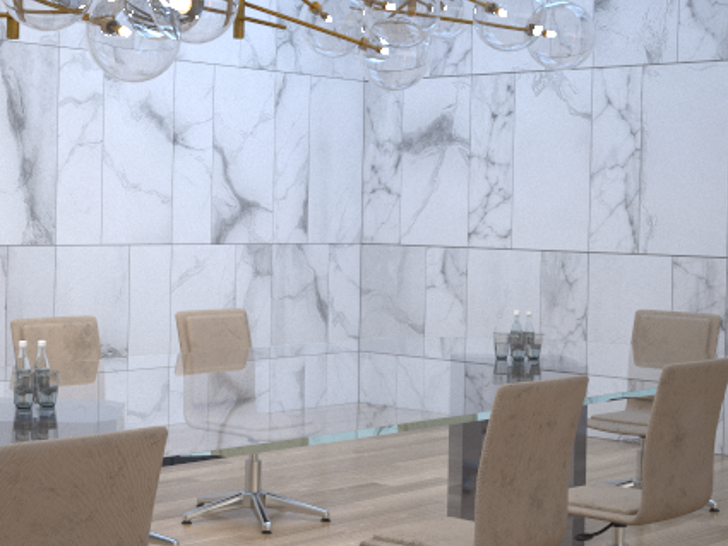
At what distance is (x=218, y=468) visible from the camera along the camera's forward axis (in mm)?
8779

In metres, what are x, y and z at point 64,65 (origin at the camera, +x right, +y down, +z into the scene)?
(-1.89, -1.31, 9.43)

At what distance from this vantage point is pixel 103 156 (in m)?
9.71

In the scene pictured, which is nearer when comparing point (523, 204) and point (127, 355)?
point (127, 355)

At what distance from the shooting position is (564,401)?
4.87m

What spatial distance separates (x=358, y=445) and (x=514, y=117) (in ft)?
8.79

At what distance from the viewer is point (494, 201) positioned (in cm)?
1096

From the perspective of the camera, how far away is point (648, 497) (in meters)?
5.44

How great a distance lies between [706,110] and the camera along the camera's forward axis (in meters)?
9.90

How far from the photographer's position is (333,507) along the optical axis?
7.74m

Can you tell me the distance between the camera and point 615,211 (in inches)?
407

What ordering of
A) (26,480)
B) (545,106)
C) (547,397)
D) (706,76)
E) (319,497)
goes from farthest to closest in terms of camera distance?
(545,106)
(706,76)
(319,497)
(547,397)
(26,480)

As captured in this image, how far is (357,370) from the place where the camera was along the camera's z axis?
252 inches

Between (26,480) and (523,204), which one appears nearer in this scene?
(26,480)

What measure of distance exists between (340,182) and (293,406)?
645cm

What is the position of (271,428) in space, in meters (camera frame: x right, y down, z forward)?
(-0.28, 0.48, 4.65)

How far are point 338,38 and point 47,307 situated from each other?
4.00m

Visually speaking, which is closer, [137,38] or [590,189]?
[137,38]

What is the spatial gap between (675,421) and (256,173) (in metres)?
5.77

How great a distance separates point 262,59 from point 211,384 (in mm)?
5420

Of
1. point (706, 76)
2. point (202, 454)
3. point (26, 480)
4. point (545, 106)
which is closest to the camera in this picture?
point (26, 480)

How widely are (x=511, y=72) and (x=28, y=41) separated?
3.52 m

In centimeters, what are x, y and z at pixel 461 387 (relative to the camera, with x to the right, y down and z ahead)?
(37, 44, 589)
